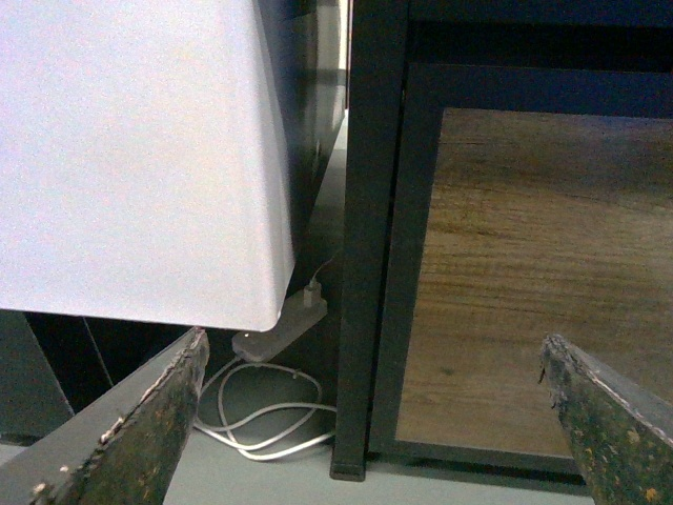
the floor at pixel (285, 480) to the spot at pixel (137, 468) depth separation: 54.5 cm
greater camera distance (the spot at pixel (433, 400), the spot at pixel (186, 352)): the spot at pixel (433, 400)
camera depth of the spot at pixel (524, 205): 33.6 cm
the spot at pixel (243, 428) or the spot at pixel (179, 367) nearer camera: the spot at pixel (179, 367)
